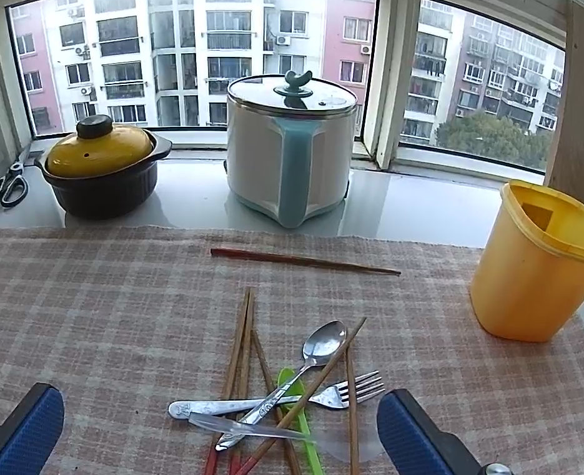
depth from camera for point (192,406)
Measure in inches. Maybe 10.8 in.
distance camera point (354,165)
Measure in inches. 25.9 in or so.
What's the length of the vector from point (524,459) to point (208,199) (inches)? 19.6 in
